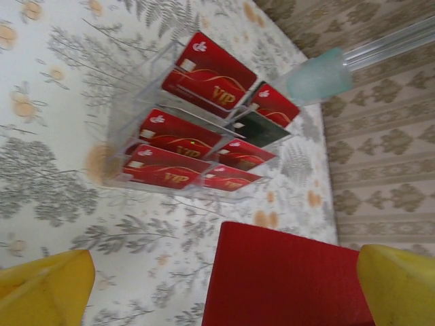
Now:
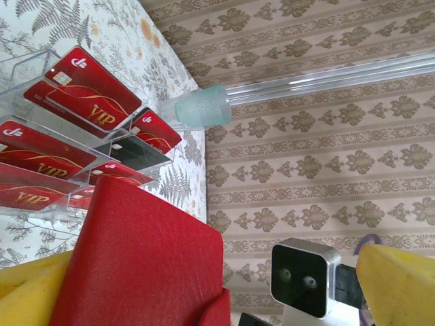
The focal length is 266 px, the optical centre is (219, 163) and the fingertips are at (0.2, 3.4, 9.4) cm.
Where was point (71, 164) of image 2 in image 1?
[202, 145]
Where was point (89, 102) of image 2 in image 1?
[211, 84]
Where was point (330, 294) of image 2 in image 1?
out of view
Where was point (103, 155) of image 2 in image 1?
[228, 134]
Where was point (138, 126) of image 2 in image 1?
[257, 102]
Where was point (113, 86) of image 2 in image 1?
[230, 64]
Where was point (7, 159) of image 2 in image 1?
[155, 144]
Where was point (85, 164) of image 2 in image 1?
[213, 144]
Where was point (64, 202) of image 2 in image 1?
[199, 181]
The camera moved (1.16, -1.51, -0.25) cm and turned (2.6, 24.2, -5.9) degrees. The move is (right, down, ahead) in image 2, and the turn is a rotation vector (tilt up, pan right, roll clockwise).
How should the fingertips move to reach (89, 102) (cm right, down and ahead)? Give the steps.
Match in image 1: (211, 84)
Lens distortion: small
Without the rotation = (211, 84) rotated by (-2.6, -24.2, 5.9) degrees = (100, 83)
Disparity in y = 83 - 102 = -19 px
Pixels from centre = 83 - 163 = -80 px
Depth = (focal length * move down - pixels from centre * move ahead) / disparity = (266 * (-1.51) - (-80) * (-0.25)) / (-19) = (-401.66 - 20) / (-19) = -421.66 / (-19) = 22.2 cm
Right of the camera ≈ -11.0 cm
Down from the camera ≈ -5.2 cm
From the fingertips = (right, down, depth) - fingertips = (-11.0, -5.2, 22.2) - (0.2, 3.4, 9.4) = (-11.2, -8.6, 12.8) cm
Between the fingers? no
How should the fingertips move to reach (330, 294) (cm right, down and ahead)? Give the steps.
Match in image 1: out of view, so can't triangulate
Estimated depth ≈ 16.6 cm
Right of the camera = (x - centre x) * depth / focal length = (330 - 219) * 16.6 / 266 = 6.9 cm
Down from the camera = (y - centre y) * depth / focal length = (294 - 163) * 16.6 / 266 = 8.2 cm
From the fingertips = (right, down, depth) - fingertips = (6.9, 8.2, 16.6) - (0.2, 3.4, 9.4) = (6.7, 4.8, 7.2) cm
Between the fingers? no
